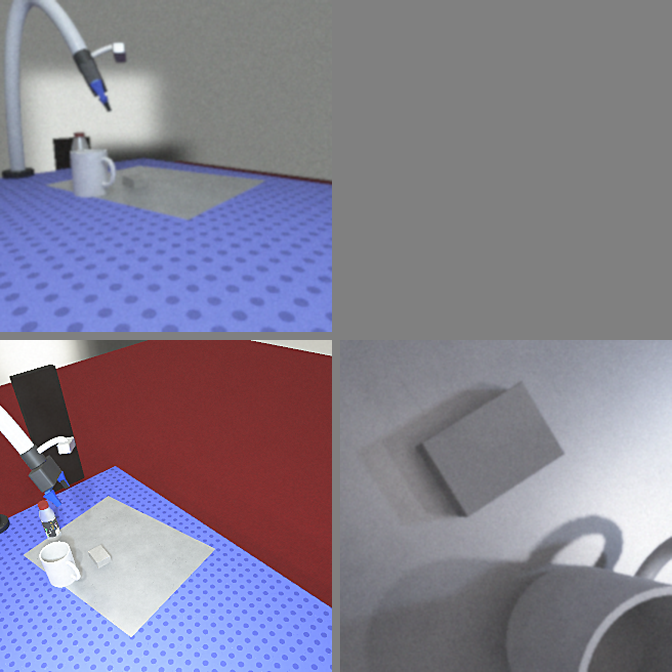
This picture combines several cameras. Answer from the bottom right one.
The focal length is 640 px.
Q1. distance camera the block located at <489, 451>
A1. 30.3 cm

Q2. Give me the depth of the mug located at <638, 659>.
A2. 34.4 cm

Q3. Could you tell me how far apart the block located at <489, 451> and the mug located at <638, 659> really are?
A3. 14.0 cm

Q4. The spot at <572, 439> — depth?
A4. 33.9 cm

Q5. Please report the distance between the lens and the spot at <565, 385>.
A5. 33.8 cm

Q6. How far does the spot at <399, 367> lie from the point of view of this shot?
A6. 31.4 cm

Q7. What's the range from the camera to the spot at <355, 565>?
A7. 30.8 cm

